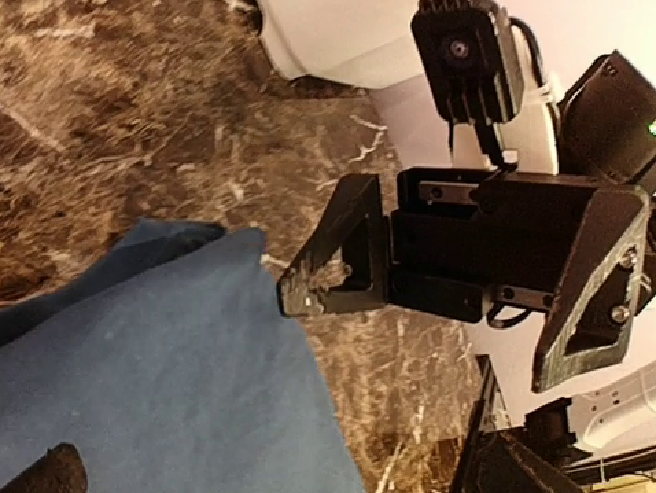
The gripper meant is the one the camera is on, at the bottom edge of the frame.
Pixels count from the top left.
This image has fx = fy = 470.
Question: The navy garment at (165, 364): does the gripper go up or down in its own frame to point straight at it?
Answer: down

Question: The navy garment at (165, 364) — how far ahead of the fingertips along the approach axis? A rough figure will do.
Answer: 95 mm

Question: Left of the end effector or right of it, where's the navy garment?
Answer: left

